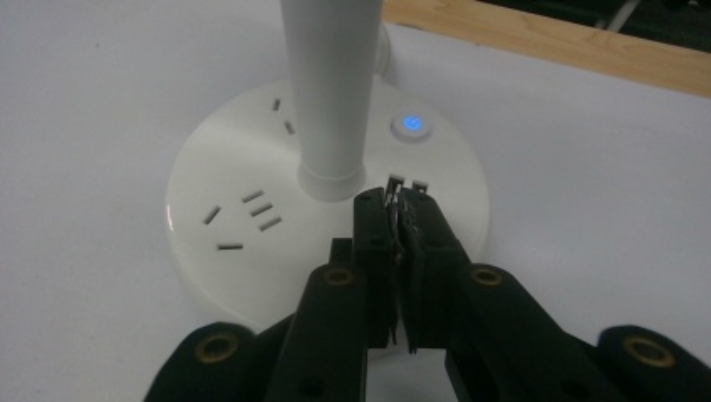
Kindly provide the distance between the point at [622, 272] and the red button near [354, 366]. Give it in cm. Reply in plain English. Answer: I don't see a red button.
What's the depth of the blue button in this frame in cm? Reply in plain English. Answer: The estimated depth of the blue button from the camera is 14.6cm.
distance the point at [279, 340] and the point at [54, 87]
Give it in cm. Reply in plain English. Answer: The real-world distance between the point at [279, 340] and the point at [54, 87] is approximately 20.4cm.
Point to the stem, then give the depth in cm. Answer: [332, 84], 7.7cm
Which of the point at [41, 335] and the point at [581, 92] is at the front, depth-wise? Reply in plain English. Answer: Between the point at [41, 335] and the point at [581, 92], the one that comes first in depth is the point at [41, 335].
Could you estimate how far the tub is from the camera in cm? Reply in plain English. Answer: This photo doesn't show any tub.
